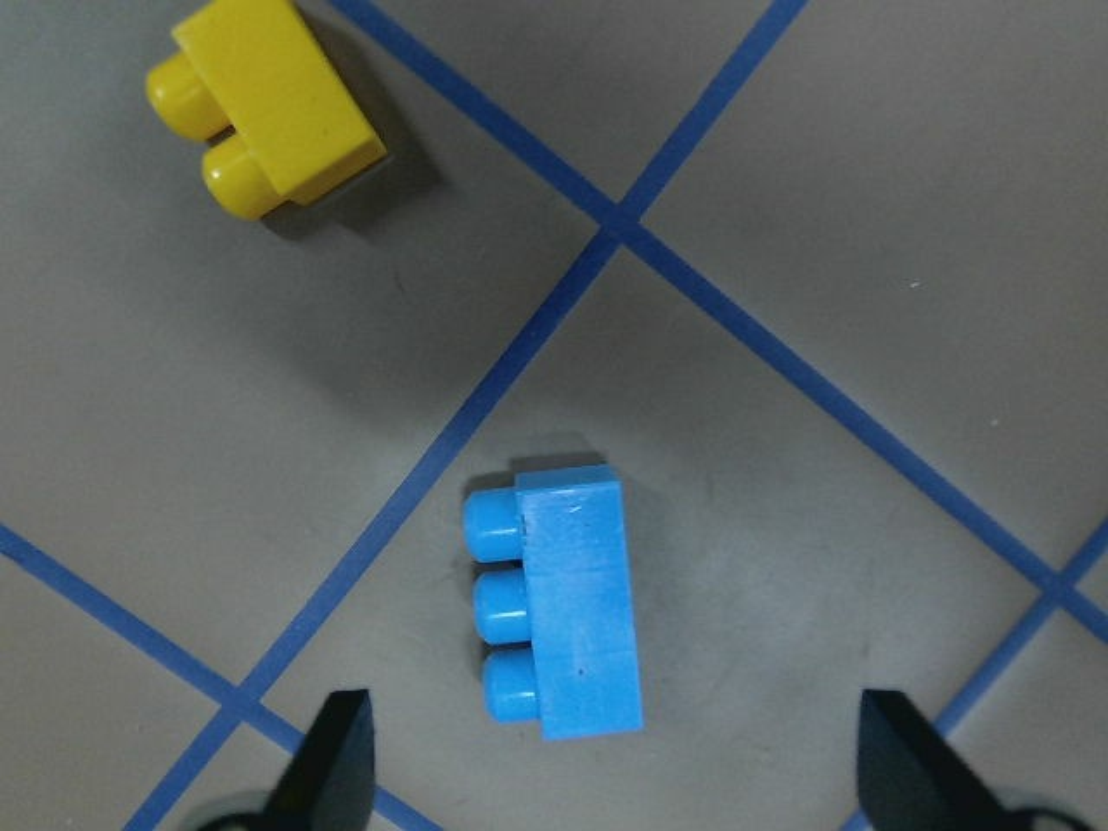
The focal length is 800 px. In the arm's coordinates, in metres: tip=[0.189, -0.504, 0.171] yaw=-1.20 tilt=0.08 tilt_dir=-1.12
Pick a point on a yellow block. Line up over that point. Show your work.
Yellow block: at (251, 73)
Where the gripper would land: (569, 544)
Offset right in the picture ≈ -0.100 m
Offset up in the picture ≈ 0.158 m
Picture right, in the arm's axes = (cos(yaw), sin(yaw)) = (cos(-1.20), sin(-1.20)) = (0.362, -0.932)
Picture up, in the arm's axes = (-sin(yaw), cos(yaw)) = (0.932, 0.362)
Move = offset right · picture right + offset up · picture up = -0.100 · (0.362, -0.932) + 0.158 · (0.932, 0.362) = (0.111, 0.150) m
Goal = tip + move = (0.189, -0.504) + (0.111, 0.150) = (0.300, -0.354) m
Length of the move = √(0.111² + 0.150²) = 0.187 m
Lined up to begin with (within 0.02 m)? 0.187 ≥ 0.02, so no
